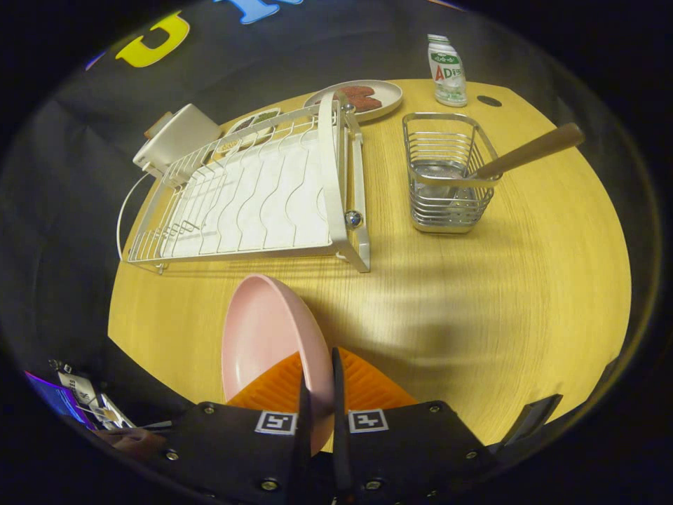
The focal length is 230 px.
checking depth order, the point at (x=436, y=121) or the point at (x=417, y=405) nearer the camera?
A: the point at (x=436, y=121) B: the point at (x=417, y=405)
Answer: B
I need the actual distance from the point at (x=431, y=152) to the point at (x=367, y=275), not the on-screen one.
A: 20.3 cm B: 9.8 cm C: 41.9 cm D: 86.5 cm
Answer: A
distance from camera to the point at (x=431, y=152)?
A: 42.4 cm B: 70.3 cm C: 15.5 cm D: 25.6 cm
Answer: D
